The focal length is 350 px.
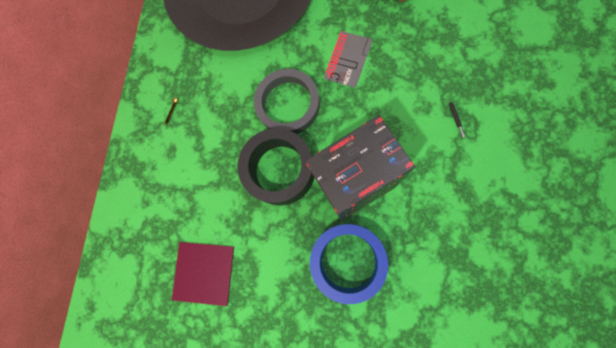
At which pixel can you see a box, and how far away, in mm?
(360, 167), 365 mm

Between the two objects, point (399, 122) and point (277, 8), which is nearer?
point (399, 122)

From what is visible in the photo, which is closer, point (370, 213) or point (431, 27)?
point (370, 213)

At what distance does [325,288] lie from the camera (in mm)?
463

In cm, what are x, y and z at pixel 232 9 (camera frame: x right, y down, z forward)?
(-12.7, -27.8, 59.9)

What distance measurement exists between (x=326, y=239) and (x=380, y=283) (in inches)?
3.47

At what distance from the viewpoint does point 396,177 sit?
14.15 inches

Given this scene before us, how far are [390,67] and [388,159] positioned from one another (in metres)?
0.249

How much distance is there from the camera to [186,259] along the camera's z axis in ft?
1.752

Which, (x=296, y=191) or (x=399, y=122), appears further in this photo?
(x=399, y=122)

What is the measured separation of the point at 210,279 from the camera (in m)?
0.525

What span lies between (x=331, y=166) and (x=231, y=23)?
36.6 cm

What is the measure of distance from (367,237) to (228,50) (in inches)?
14.38

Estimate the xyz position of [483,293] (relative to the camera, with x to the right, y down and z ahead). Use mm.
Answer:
(240, 164, 484)

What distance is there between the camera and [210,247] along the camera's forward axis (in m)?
0.533

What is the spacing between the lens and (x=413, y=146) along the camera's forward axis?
52.9 cm

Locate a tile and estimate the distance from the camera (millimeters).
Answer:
[203,273], 528 millimeters

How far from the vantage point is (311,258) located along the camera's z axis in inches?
18.55

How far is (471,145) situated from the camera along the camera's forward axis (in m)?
0.520
